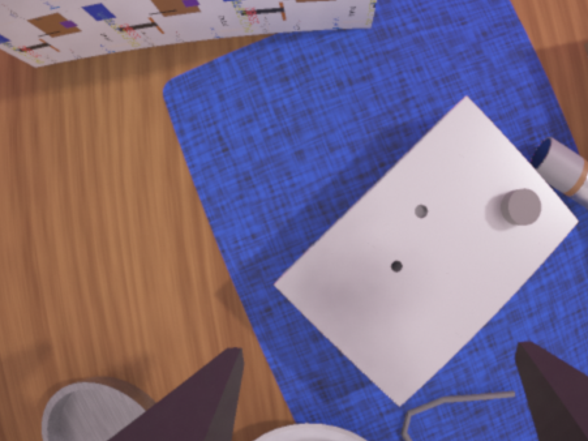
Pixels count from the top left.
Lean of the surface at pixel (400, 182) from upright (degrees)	90
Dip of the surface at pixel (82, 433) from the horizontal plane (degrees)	0
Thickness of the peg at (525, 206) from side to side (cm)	1.9
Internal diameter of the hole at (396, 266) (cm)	0.6
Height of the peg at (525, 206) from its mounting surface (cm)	1.1
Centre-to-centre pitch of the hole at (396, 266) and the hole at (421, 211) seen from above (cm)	3.1
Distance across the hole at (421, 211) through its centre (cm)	0.7
